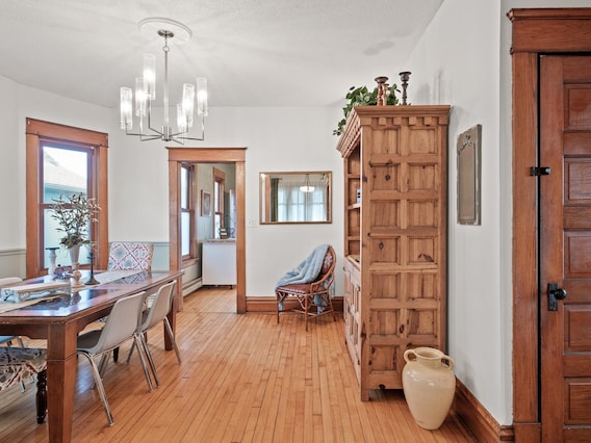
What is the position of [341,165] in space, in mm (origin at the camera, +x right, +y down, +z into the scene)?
(642, -773, 4956)

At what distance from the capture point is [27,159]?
4.14 meters

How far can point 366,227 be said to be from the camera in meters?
2.51

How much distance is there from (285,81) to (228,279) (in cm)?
382

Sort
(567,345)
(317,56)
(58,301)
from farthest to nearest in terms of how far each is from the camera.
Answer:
(317,56) > (58,301) > (567,345)

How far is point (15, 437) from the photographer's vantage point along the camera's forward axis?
211cm

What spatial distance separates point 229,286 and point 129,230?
2319mm

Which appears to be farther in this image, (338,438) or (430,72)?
(430,72)

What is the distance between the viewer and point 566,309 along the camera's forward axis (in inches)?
74.9

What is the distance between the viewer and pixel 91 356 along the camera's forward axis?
2.25 meters

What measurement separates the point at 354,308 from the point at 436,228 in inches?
38.0

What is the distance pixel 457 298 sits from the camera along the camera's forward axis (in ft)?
7.87

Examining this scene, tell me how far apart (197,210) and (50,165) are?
2.44 meters

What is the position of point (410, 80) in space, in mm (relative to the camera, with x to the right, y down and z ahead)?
(1133, -1391, 3527)

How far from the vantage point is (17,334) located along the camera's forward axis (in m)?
1.94

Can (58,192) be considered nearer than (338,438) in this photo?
No

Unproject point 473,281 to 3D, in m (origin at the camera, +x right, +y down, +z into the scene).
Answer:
(1.08, 0.36, 2.17)

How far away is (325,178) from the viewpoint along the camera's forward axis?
4.99 meters

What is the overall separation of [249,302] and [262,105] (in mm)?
2763

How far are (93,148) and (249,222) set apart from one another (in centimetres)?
236

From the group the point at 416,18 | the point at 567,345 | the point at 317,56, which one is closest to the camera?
the point at 567,345

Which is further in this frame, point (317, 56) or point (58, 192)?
point (58, 192)

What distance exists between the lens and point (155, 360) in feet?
10.7
